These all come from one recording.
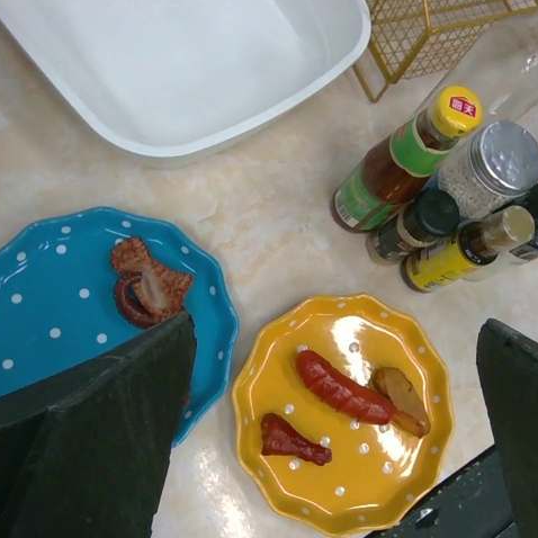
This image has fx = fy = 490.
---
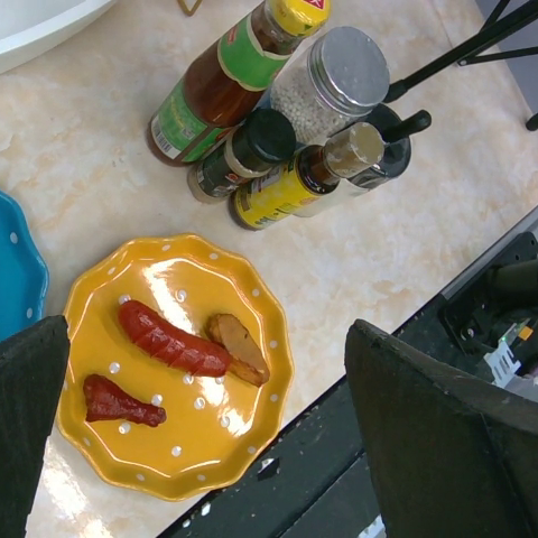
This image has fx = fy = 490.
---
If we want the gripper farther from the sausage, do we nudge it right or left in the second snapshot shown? right
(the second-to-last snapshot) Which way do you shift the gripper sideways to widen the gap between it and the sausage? left
